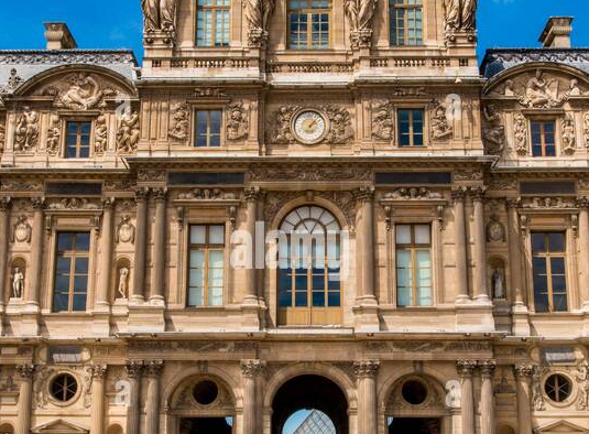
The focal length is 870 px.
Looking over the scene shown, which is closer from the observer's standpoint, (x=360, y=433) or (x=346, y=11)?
(x=360, y=433)

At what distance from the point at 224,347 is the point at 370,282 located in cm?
616

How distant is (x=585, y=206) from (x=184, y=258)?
1634cm

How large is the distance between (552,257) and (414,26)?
11212 mm

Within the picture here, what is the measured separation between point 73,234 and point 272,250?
8668 mm

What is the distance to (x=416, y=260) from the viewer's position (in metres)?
34.3

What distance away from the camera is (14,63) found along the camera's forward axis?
139ft

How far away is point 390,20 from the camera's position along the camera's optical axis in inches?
1478

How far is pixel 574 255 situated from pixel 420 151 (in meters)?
7.61

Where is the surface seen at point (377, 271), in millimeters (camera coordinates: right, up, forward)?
(3217, -2144, 33848)

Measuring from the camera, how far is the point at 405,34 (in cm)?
3746

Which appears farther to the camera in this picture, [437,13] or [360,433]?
[437,13]

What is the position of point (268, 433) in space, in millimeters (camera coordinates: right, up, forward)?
(-995, -8145, 32127)

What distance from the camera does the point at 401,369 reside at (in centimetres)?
3258

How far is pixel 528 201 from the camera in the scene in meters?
35.9

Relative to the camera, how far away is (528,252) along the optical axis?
35.5 meters

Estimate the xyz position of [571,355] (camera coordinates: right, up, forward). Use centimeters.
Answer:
(1091, -544, 3388)

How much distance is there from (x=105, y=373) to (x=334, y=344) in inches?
360

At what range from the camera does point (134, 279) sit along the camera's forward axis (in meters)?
33.9

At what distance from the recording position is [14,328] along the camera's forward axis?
1371 inches
